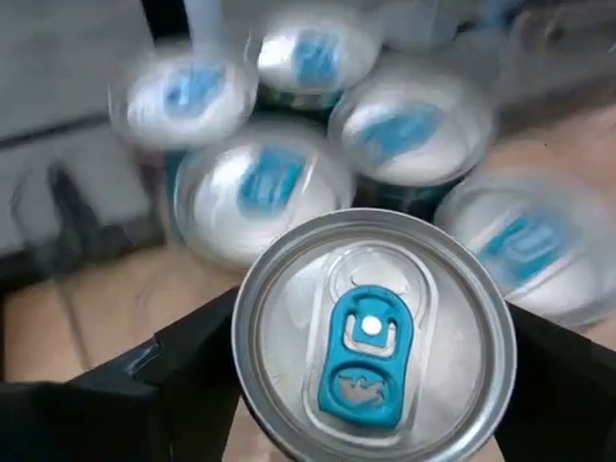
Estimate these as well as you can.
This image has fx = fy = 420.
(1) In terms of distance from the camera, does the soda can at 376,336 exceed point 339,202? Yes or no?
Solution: no
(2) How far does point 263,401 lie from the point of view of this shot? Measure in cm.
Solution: I'd say 7.7 cm.
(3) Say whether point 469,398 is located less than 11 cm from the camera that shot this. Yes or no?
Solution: yes
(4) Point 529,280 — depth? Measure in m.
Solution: I'd say 0.109 m.
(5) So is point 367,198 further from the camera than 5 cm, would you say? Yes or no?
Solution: yes
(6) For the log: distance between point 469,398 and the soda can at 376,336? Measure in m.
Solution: 0.020 m
